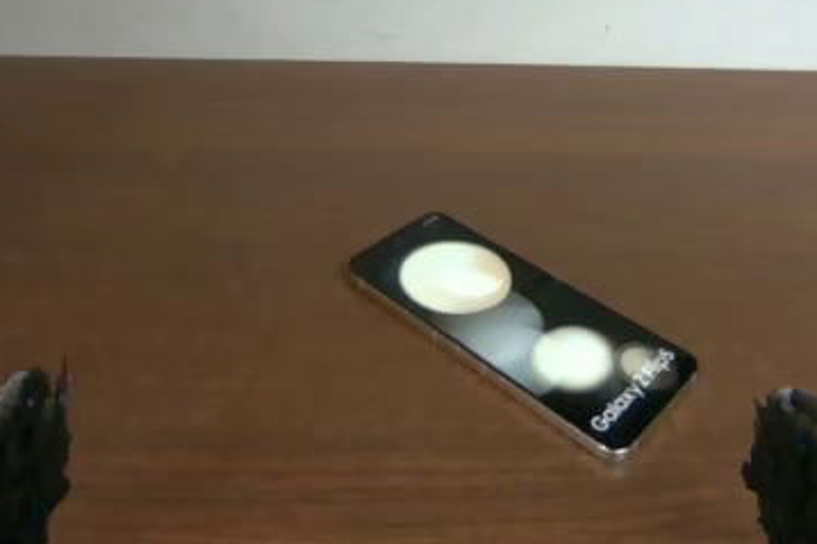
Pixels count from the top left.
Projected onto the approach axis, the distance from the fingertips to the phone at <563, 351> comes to 0.189 meters.
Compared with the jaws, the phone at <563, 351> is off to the right.
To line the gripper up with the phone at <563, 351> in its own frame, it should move 0.062 meters to the right and 0.148 meters down.
